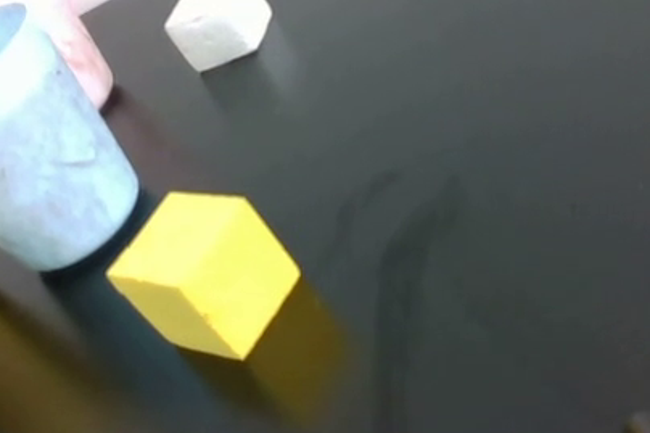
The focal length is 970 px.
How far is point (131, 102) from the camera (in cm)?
42.9
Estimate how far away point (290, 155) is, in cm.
32.6
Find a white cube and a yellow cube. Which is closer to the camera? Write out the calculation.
White cube: at (218, 23), depth ~ 39.4 cm
Yellow cube: at (206, 271), depth ~ 25.2 cm
Depths: 25.2 < 39.4
Closer: yellow cube
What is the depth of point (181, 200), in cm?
27.8
